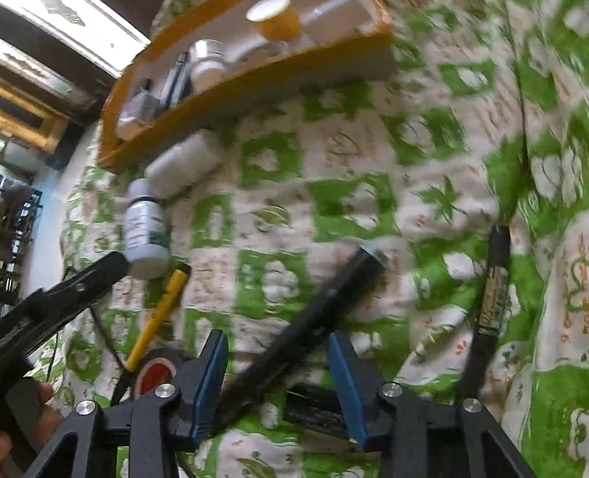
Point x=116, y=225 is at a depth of 21.9 cm.
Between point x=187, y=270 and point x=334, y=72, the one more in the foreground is point x=334, y=72.
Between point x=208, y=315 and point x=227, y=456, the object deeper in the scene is point x=208, y=315.
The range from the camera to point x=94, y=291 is 12.9 cm.
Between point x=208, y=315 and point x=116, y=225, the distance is 14.3 cm.
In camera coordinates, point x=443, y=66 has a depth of 13.8 cm.
